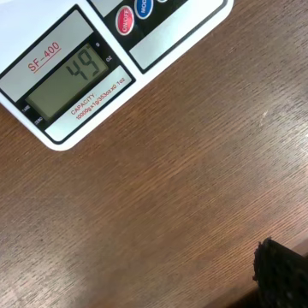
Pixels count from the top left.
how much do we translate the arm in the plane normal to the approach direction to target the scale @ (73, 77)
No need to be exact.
Just 0.03 meters left and 0.04 meters up.
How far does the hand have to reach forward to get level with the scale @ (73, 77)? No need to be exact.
About 0.10 meters along the axis.
